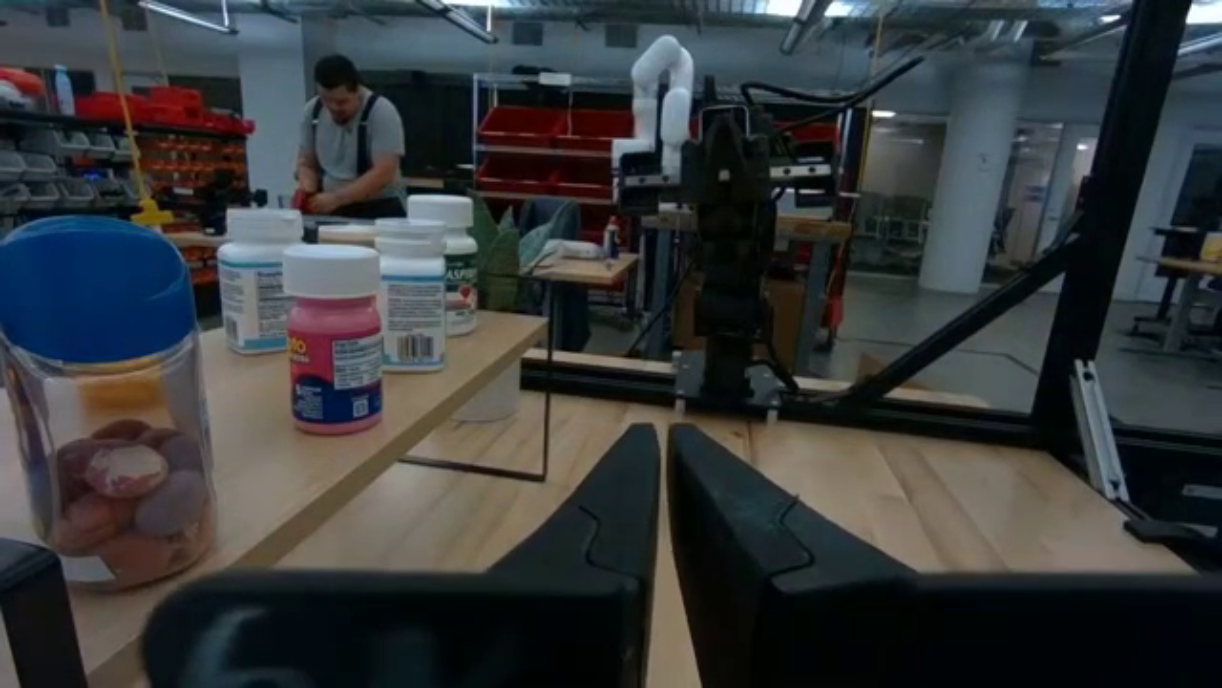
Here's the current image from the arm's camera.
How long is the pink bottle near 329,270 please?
Approximately 3.1 in.
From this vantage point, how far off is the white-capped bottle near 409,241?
13.3 in, roughly.
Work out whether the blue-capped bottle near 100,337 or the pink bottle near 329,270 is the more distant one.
the pink bottle
